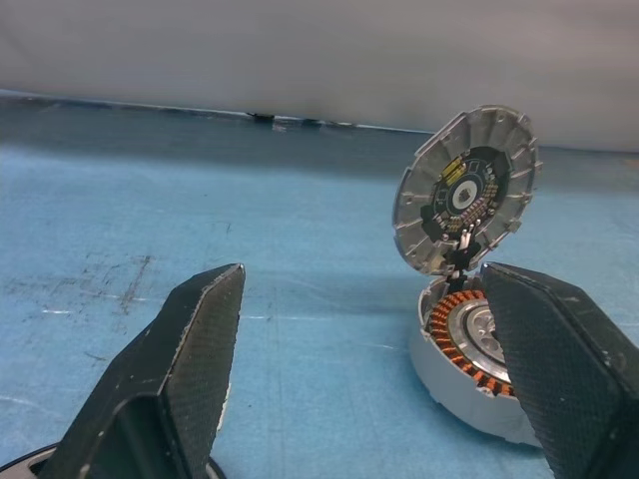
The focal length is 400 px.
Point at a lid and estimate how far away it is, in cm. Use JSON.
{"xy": [469, 180], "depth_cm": 21.2}
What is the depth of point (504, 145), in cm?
20.7
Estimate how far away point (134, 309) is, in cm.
21.5
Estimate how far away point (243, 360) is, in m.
0.193
